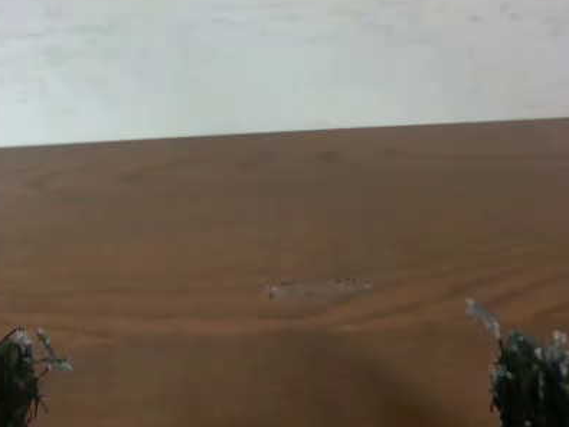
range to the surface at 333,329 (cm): 32
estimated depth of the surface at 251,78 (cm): 58
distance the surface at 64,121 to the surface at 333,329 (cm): 45
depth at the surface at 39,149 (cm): 58
